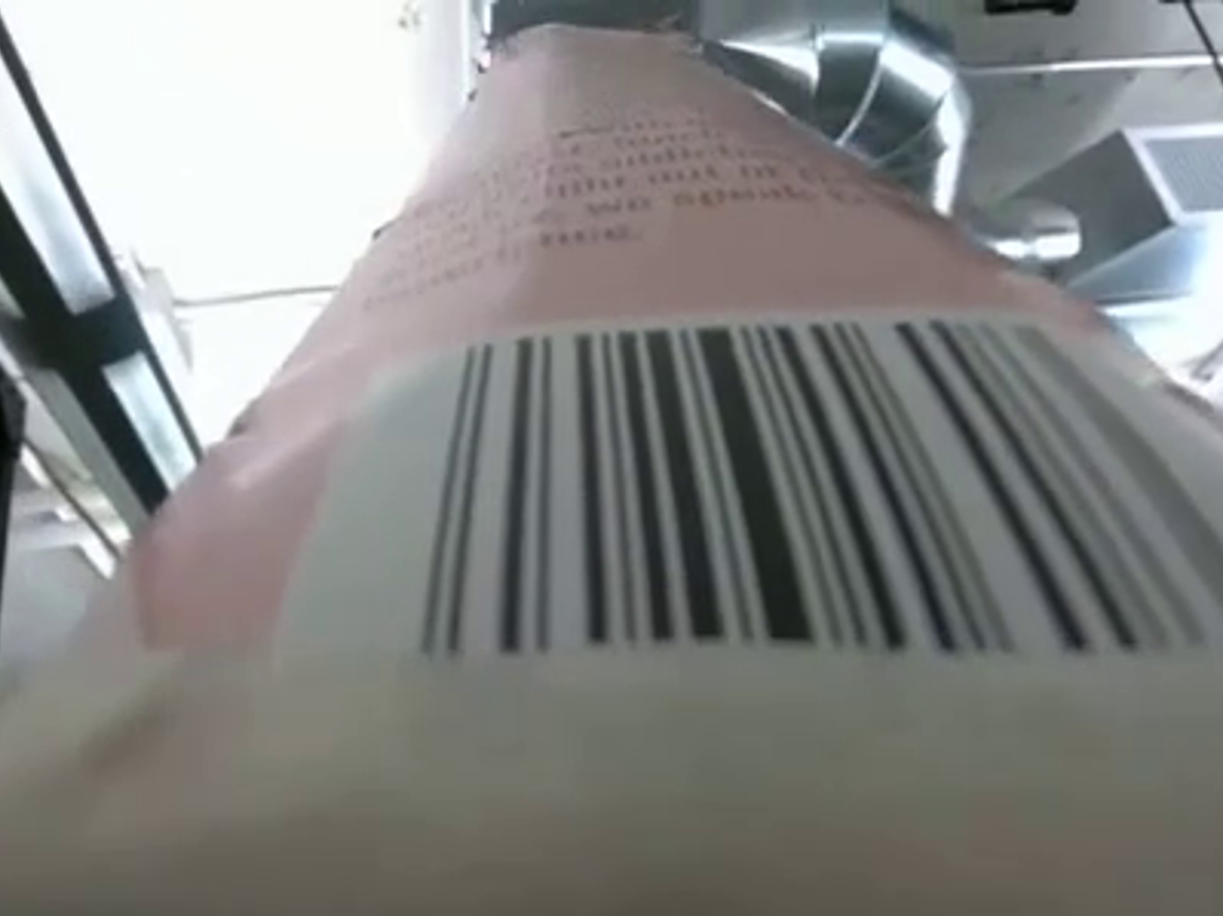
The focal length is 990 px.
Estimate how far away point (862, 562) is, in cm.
5.0
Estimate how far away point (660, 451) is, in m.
0.055
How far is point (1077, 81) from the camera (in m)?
1.993
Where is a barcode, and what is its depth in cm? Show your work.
Position in the image: (865, 488)
Edges: (436, 488), (1184, 488)
Apparent size = 1184 - 436 = 748 px
Physical size ≈ 3.9 cm
Depth = focal length × physical size / apparent size = 990 × 3.9 / 748 = 5.2 cm
